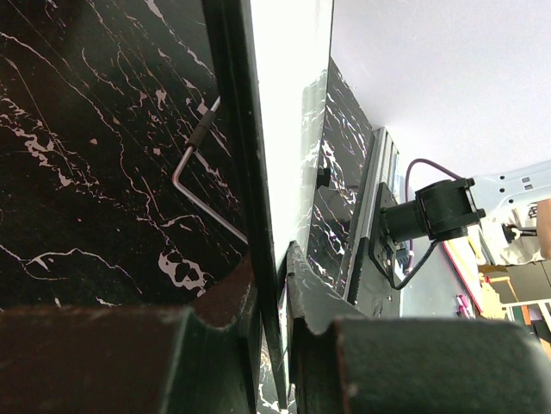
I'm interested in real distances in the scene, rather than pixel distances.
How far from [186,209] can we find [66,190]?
88 millimetres

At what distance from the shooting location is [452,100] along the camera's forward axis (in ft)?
2.34

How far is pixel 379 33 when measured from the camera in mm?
661

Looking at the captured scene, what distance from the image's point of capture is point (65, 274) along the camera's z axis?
7.56 inches

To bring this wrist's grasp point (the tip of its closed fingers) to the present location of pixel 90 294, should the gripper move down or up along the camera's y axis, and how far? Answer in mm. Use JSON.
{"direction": "down", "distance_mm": 31}

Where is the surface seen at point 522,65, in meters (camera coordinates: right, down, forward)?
(0.471, -0.276, 0.637)

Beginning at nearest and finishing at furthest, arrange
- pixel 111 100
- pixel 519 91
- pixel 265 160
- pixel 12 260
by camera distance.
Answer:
pixel 265 160, pixel 12 260, pixel 111 100, pixel 519 91

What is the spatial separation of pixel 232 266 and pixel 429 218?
13.91 inches

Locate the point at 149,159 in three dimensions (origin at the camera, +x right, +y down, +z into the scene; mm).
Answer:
(-100, -40, 261)

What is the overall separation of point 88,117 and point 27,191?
6.9cm

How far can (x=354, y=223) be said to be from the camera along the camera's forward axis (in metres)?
0.51

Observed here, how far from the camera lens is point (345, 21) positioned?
663 millimetres

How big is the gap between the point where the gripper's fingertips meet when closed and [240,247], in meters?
0.16

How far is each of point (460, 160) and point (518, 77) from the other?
0.698ft

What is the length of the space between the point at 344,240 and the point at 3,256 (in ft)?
1.26

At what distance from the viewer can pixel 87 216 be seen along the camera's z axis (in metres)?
0.21

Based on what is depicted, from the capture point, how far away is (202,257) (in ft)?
0.89

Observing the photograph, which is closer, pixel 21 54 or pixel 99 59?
pixel 21 54

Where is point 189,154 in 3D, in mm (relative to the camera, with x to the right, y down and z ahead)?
(-76, -48, 294)

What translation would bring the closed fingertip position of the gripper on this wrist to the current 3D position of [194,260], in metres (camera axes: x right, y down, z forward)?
(-0.063, 0.020, 0.115)

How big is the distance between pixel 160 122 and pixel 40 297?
0.526ft

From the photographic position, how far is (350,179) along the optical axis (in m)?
0.55

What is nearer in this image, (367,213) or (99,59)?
(99,59)

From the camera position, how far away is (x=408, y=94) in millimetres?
727

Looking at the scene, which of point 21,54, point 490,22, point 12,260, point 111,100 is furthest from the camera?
point 490,22

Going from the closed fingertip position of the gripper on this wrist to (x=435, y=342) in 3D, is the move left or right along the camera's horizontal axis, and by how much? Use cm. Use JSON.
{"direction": "right", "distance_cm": 1.7}

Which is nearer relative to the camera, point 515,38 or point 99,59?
point 99,59
